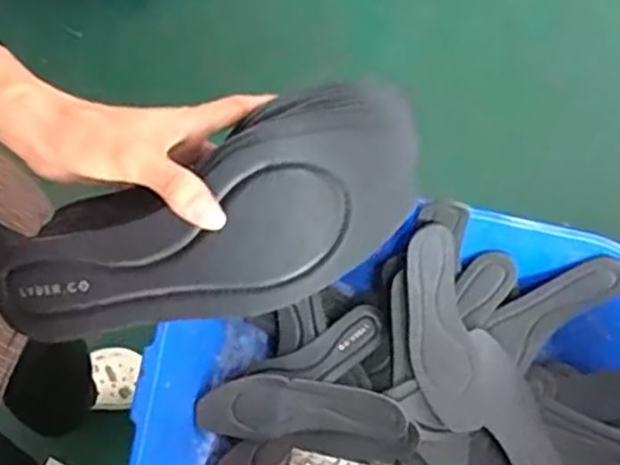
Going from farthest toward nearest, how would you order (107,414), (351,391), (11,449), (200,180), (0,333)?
(107,414), (11,449), (351,391), (0,333), (200,180)

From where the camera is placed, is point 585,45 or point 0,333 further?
point 585,45

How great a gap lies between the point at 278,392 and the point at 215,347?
0.099m

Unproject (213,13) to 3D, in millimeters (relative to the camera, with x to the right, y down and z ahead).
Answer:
(-243, -535, 1779)

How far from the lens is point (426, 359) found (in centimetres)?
86.3

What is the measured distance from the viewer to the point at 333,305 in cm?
92.8

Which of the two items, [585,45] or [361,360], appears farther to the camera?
[585,45]

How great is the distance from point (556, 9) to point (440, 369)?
47.48 inches

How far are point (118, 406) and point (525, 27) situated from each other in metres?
1.300

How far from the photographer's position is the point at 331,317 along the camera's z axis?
922 millimetres

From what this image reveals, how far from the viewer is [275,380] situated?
0.849m

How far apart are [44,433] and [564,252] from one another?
881 mm

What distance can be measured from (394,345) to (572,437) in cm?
23.6

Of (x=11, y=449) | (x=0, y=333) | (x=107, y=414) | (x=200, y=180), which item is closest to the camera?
(x=200, y=180)

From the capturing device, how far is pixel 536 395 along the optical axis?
0.887 meters

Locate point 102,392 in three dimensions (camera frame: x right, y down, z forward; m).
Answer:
(-0.374, 0.289, 1.219)

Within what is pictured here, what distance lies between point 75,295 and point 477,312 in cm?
60.6

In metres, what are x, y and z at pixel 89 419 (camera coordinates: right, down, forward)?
(-0.397, 0.337, 1.206)

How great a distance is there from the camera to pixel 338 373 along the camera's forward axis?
34.34 inches

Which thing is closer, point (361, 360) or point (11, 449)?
point (361, 360)

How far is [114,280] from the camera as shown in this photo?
0.367 m

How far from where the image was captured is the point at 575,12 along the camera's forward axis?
1.778 meters

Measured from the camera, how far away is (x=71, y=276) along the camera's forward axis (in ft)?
1.212
